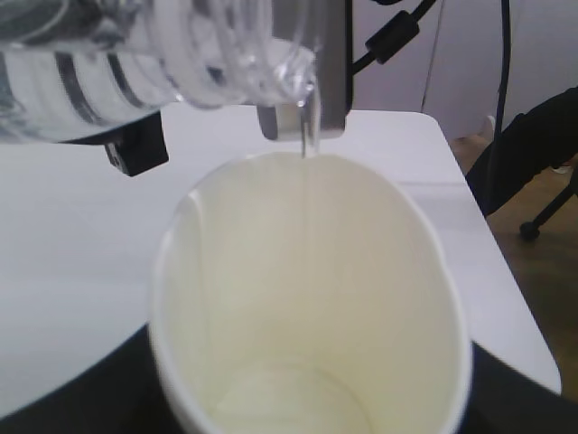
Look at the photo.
<question>How far is the surface at <384, 146> from where the picture was taken in inches? Tell me briefly.</question>
<answer>Maybe 18.6 inches.</answer>
<question>For this image, determine the depth of the surface at <6, 281>. I need it in inches. Answer in a sentence.</question>
<answer>The depth is 11.9 inches.</answer>
<question>Can you tell if the surface at <497, 339> is more than 20 inches away from the camera? Answer yes or no.</question>
<answer>no</answer>
<question>Work out which of the surface at <573, 53> and the surface at <572, 272> is closer to the camera. Answer in a sentence.</question>
<answer>The surface at <572, 272> is the nearer one.</answer>
<question>Which of the surface at <79, 306> and the surface at <522, 37> is at the greater distance from the camera? Answer in a sentence.</question>
<answer>The surface at <522, 37> is further away.</answer>
<question>How far is the surface at <522, 37> from the surface at <79, 306> in inches? Tell me briefly.</question>
<answer>Close to 66.9 inches.</answer>
<question>Give me the direct distance from the surface at <573, 53> to the surface at <497, 339>. I need it in inches. Tell me briefly.</question>
<answer>66.5 inches</answer>
<question>How distant is the surface at <572, 272> from the surface at <384, 146> in inches? Answer in a sentence.</question>
<answer>That's roughly 39.6 inches.</answer>
